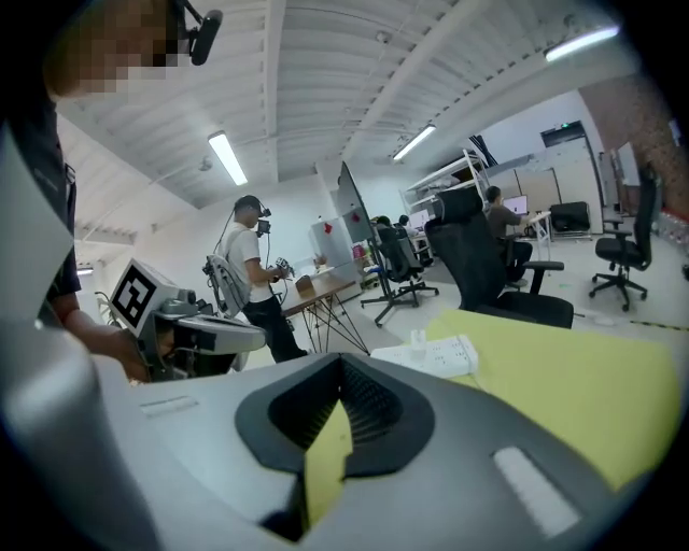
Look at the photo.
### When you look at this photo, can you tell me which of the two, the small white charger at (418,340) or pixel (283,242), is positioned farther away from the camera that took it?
Pixel (283,242)

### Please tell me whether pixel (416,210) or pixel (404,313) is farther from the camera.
Pixel (416,210)

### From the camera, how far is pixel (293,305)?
1.16 metres

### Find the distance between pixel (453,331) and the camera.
0.36 metres

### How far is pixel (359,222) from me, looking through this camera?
1.57 metres

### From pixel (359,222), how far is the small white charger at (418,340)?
1.42 metres

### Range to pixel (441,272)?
2.62 metres

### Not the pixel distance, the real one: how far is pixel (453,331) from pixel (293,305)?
1.03 metres

